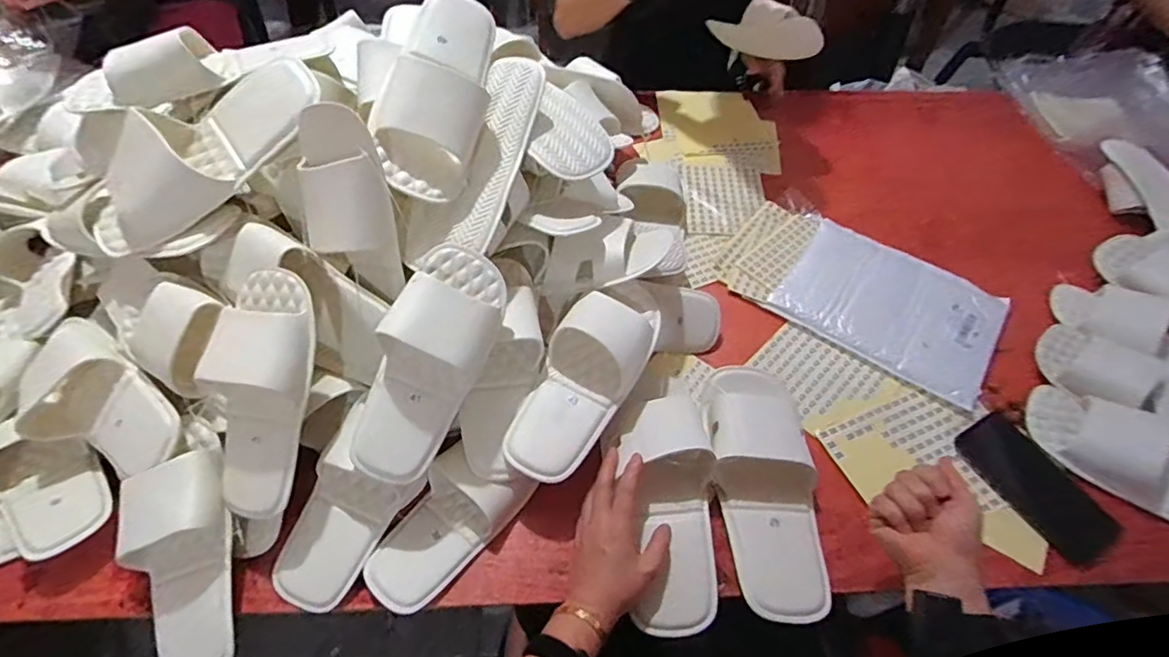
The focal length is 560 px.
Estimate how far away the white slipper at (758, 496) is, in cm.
61.0
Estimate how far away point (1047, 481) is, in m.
0.632
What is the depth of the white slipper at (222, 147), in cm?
57.0
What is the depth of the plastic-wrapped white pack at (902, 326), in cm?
77.9
